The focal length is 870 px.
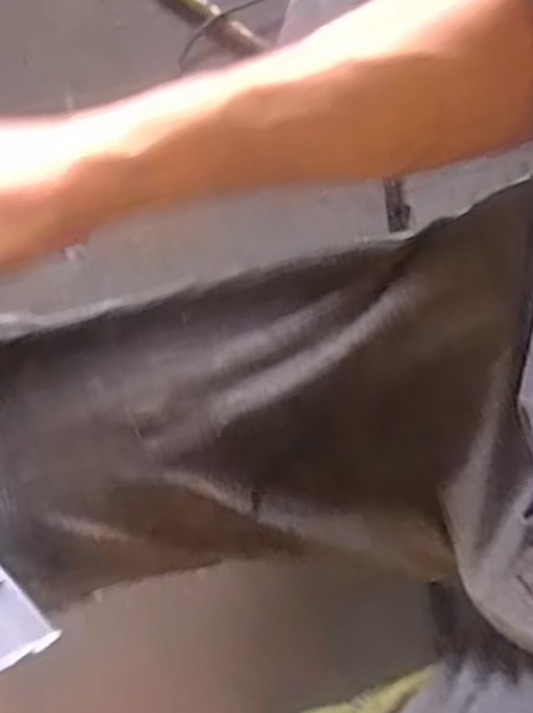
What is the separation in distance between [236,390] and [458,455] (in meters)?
0.119

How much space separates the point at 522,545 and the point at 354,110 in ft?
0.691

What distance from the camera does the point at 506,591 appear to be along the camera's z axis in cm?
40.2

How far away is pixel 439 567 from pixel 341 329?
5.65 inches

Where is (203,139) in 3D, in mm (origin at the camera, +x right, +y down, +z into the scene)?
(-24, -84, 333)

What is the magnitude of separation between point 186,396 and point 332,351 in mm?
64

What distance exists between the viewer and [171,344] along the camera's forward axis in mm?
369

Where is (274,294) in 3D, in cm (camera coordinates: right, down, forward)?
(0.4, -2.8, 38.5)

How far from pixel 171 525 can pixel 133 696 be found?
436 mm

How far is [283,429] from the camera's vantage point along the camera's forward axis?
376mm

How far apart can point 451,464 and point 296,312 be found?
0.355 ft

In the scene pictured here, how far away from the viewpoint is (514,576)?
402mm

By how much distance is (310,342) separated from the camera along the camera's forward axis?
373 mm

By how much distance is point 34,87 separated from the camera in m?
0.796

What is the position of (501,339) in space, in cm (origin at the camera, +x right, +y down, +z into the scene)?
(10.8, -0.8, 39.4)

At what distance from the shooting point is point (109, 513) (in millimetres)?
361

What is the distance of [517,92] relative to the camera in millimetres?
358

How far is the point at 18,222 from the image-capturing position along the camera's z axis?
1.023 feet
